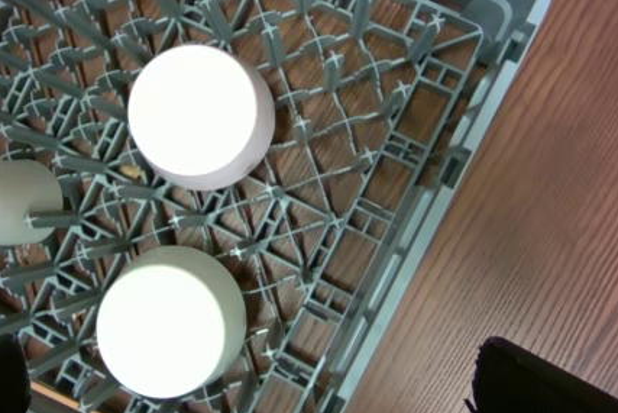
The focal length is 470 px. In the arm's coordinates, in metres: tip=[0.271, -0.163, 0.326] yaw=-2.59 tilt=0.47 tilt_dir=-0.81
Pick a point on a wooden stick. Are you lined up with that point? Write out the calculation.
Wooden stick: pixel (42, 389)
Going straight down, the gripper lands at: (287, 239)
Gap right in the image ~ -0.217 m
Gap up in the image ~ -0.137 m
Image right, in the arm's axes = (cos(yaw), sin(yaw)) = (cos(-2.59), sin(-2.59)) = (-0.852, -0.524)
Image up, in the arm's axes = (-sin(yaw), cos(yaw)) = (0.524, -0.852)
Move = gap right * image right + gap up * image up = -0.217 * (-0.852, -0.524) + (-0.137) * (0.524, -0.852) = (0.113, 0.230) m
Target = tip + move = (0.271, -0.163) + (0.113, 0.230) = (0.384, 0.067) m
Distance to move = sqrt(0.113**2 + 0.230**2) = 0.256 m
Lined up (within 0.02 m)? 0.256 >= 0.02, so no
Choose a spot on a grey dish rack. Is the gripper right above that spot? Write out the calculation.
Grey dish rack: pixel (384, 25)
Going straight down, the gripper lands at: (287, 239)
Gap right in the image ~ 0.085 m
Gap up in the image ~ 0.191 m
Image right, in the arm's axes = (cos(yaw), sin(yaw)) = (cos(-2.59), sin(-2.59)) = (-0.852, -0.524)
Image up, in the arm's axes = (-sin(yaw), cos(yaw)) = (0.524, -0.852)
Move = gap right * image right + gap up * image up = 0.085 * (-0.852, -0.524) + 0.191 * (0.524, -0.852) = (0.028, -0.207) m
Target = tip + move = (0.271, -0.163) + (0.028, -0.207) = (0.299, -0.370) m
Distance to move = sqrt(0.028**2 + (-0.207)**2) = 0.209 m
Lined up (within 0.02 m)? 0.209 >= 0.02, so no
